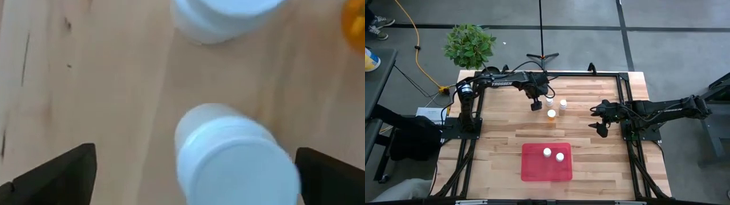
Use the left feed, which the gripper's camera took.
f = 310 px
teleop check: sideways distance from claw to the white bottle at [236, 176] (centimeters)? Return JSON. Use signs: + is right.
Answer: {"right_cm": 0.9}
How far does the white bottle at [236, 176] lie from the point of view of this shot (centimeters)? Return JSON.
Answer: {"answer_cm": 9.5}
